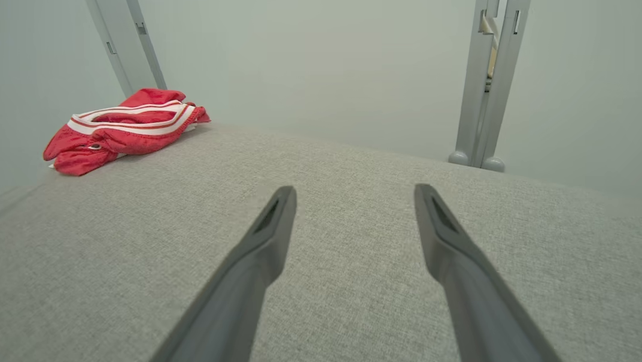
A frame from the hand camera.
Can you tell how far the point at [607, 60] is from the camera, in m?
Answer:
0.393 metres
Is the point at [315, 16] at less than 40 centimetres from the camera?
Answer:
no
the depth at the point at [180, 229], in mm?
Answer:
255 millimetres
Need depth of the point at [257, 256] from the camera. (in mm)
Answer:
81 millimetres
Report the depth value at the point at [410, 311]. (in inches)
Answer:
6.6 inches
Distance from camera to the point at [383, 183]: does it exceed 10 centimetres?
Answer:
yes
